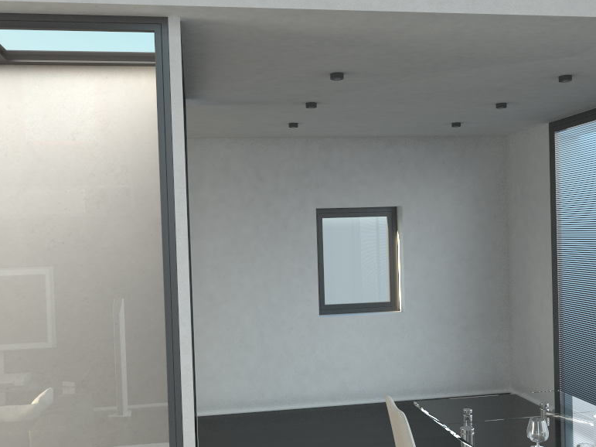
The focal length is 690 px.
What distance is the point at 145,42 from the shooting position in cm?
298

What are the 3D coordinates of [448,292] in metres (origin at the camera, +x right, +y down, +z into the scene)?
(1.57, 0.72, 7.07)

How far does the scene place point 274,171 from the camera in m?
6.82

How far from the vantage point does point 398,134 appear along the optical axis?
22.3 ft

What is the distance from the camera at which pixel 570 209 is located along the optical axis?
19.6 ft

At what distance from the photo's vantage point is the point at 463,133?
22.5 feet

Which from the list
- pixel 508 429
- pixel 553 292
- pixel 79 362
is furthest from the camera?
pixel 553 292

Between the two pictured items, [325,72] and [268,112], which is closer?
[325,72]

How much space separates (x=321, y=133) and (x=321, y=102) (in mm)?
1572

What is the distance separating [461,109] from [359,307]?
2528mm

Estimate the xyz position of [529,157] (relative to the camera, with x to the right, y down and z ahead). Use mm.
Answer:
(2263, -647, 6679)

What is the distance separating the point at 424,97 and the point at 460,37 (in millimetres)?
1513

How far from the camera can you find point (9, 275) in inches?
113

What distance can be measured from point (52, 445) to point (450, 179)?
202 inches

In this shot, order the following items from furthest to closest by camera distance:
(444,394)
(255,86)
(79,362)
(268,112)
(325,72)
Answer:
(444,394) > (268,112) > (255,86) > (325,72) > (79,362)

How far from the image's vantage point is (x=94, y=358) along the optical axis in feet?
9.59

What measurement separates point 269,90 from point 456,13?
176 centimetres

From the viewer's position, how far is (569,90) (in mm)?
4823

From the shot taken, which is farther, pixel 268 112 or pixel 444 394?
pixel 444 394

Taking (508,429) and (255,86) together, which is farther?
(255,86)

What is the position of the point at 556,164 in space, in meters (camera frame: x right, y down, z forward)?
(2.35, -0.54, 6.19)

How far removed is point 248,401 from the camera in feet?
22.1

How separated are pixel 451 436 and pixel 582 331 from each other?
1.44 metres
